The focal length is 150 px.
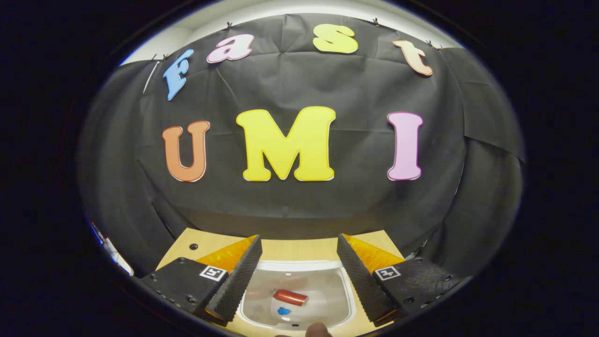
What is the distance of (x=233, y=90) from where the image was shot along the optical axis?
44.1cm

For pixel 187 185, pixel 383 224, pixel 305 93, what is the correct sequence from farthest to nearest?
pixel 383 224 > pixel 187 185 > pixel 305 93

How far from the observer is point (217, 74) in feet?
1.291

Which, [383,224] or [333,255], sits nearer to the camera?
[333,255]

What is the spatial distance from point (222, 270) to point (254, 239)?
0.223 feet

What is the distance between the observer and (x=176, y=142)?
49.4cm

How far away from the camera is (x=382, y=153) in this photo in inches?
19.14

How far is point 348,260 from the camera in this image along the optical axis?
10.5 centimetres

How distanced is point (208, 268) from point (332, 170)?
1.647 ft

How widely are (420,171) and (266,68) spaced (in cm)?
76.0

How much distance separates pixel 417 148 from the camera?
44.2cm

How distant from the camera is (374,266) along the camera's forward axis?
7.5 centimetres

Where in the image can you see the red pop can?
(290, 296)

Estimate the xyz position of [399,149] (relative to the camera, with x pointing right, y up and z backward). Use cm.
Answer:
(36.8, 10.2, -46.3)

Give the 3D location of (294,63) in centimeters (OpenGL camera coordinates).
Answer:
(-2.3, 47.1, -41.4)

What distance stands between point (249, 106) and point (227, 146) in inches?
7.54

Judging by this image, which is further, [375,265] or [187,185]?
[187,185]

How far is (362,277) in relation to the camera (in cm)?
6.9
